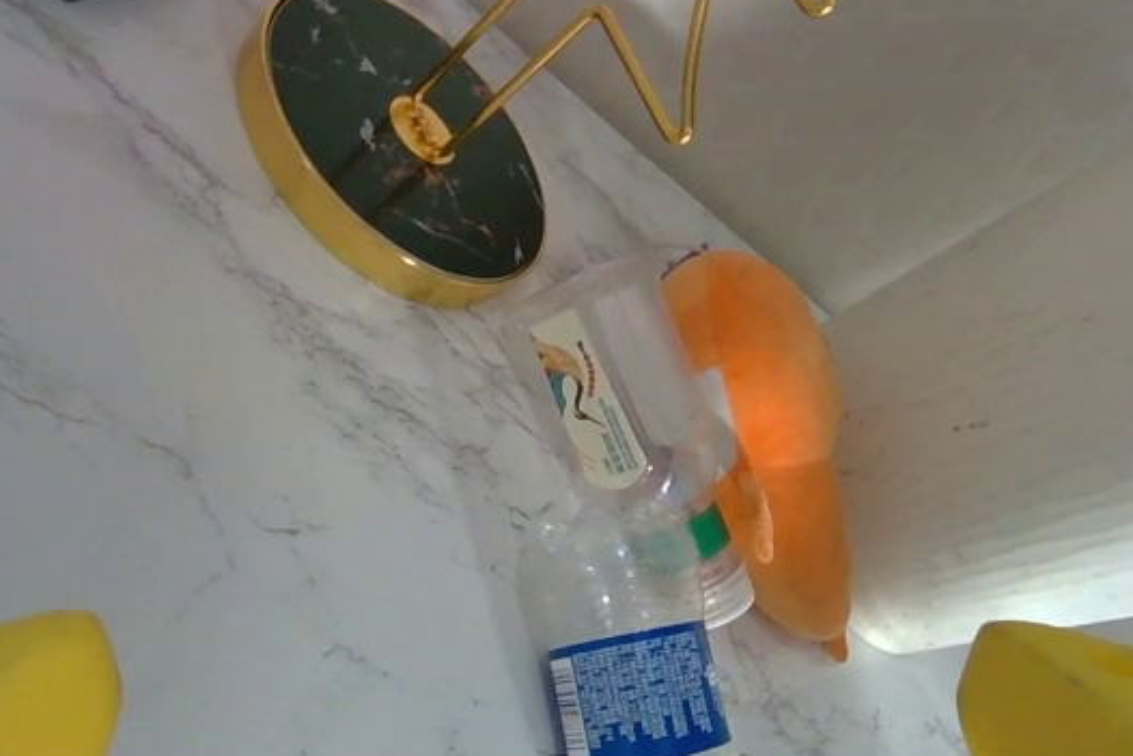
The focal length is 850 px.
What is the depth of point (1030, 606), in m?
0.45
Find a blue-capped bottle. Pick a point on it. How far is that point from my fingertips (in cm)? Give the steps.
Where the fingertips would meet: at (537, 662), depth: about 9.5 cm
Blue-capped bottle: at (614, 623), depth: about 29.1 cm
Forward = object depth - fingertip depth = 29.1 - 9.5 = 19.6 cm
Right of the fingertips: about 2.9 cm
Down from the fingertips: about 4.8 cm
Straight-line distance = sqrt(forward^2 + right^2 + down^2) = sqrt(19.6^2 + 2.9^2 + 4.8^2) = 20.4 cm
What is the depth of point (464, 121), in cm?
39.3
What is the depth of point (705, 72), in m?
0.54
